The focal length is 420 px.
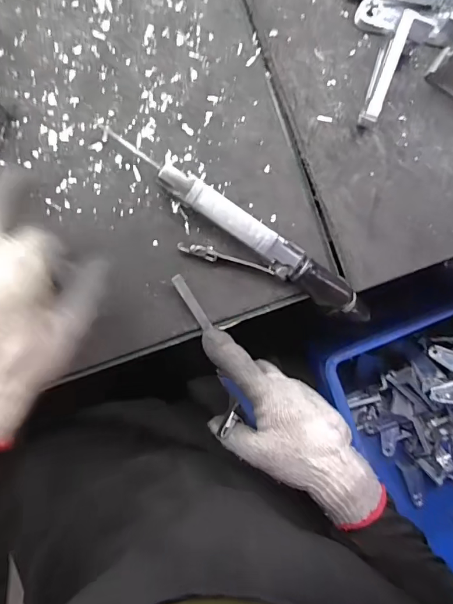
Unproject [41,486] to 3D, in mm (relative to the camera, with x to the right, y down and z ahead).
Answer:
(-194, 193, 439)

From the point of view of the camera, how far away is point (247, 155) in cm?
39.4

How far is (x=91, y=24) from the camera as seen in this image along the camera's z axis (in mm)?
383

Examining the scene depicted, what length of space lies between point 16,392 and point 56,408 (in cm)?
22.7

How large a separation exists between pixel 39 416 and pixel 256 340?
1.231 feet

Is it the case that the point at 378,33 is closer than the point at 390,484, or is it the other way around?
the point at 378,33

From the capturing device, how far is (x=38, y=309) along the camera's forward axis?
9.81 inches

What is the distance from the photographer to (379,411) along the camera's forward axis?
2.799 ft

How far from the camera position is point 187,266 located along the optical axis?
1.271 ft

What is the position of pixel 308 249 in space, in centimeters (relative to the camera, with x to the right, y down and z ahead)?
(7.8, -5.0, 39.7)

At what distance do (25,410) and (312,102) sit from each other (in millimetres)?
357

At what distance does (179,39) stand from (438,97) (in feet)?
0.846

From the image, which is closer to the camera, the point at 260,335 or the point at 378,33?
the point at 378,33

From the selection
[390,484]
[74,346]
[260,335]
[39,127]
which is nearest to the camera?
[74,346]

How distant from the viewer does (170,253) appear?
386 mm

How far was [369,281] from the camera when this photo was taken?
394 mm

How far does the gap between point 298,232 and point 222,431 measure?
0.655 ft

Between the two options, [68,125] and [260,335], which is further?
[260,335]

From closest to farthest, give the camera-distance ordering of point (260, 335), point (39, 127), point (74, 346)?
1. point (74, 346)
2. point (39, 127)
3. point (260, 335)

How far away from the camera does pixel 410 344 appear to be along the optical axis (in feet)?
2.593

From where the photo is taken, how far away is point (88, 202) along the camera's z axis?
0.381 m

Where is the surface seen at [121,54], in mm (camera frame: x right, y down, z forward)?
(-96, -228, 385)

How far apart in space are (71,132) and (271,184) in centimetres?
18.9
